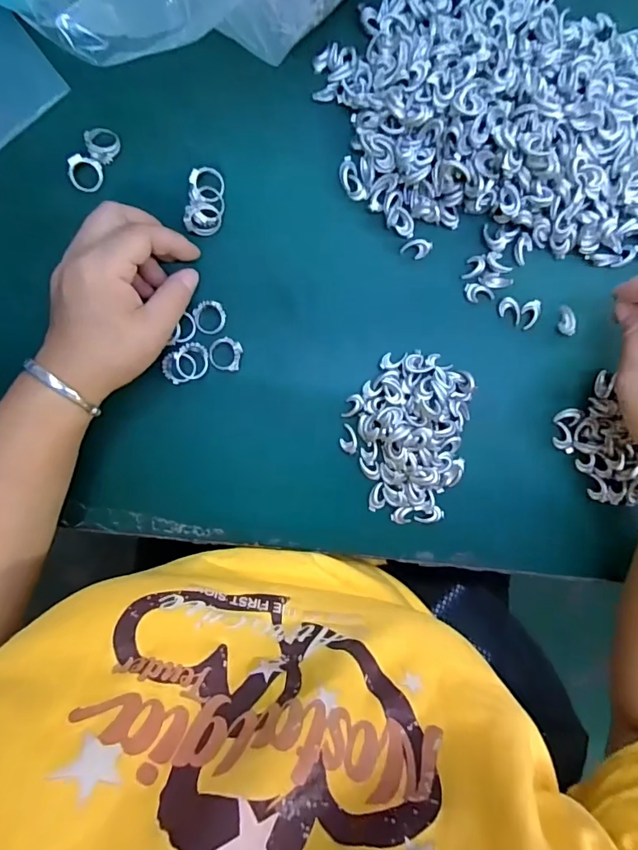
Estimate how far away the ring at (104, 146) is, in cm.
31.6
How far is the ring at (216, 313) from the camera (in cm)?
32.5
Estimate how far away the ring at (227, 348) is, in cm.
32.9
